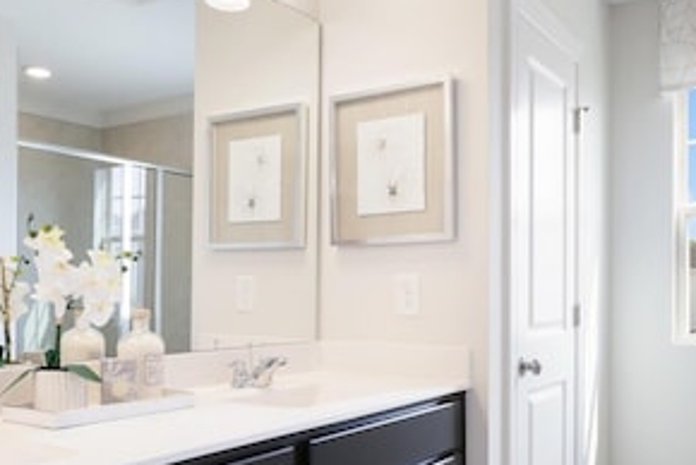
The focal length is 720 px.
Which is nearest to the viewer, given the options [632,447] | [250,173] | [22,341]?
[22,341]

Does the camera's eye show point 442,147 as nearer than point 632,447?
Yes

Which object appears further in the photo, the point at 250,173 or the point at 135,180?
the point at 250,173

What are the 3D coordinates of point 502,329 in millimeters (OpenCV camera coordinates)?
(473, 300, 2200)

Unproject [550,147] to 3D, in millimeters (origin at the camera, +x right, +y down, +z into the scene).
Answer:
(726, -301, 2611)

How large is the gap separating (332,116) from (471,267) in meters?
0.70

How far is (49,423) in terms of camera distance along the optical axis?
1.40m

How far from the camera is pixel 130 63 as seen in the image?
1.98m

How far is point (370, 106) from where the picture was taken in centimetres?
236

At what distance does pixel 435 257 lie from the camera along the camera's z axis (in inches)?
87.2

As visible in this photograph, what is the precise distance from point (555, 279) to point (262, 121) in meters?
1.19

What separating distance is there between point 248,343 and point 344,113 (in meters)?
0.81

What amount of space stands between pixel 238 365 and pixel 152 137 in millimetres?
683

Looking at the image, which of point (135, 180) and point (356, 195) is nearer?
point (135, 180)

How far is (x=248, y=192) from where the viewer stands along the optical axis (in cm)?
230

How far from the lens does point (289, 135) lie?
2.39 m

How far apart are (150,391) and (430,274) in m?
0.93

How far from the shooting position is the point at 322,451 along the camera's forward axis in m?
1.56

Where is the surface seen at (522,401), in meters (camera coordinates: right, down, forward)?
(0.56, 0.55, 2.32)

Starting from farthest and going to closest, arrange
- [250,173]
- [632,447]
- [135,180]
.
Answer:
[632,447], [250,173], [135,180]

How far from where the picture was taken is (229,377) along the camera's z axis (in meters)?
2.16

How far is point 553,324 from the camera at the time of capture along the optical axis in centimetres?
260

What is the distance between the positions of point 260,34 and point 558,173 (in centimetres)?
118
